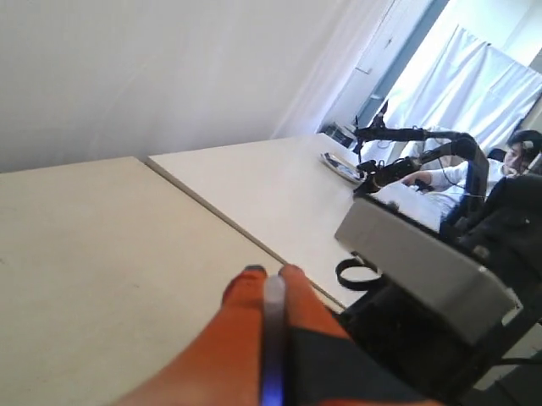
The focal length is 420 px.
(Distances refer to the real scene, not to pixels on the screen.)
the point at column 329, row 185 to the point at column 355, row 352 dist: 1381 mm
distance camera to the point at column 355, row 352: 75 mm
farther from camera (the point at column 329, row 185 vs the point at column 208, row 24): the point at column 329, row 185
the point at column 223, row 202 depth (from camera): 936 mm
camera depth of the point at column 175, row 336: 560 mm
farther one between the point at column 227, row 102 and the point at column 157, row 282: the point at column 227, row 102
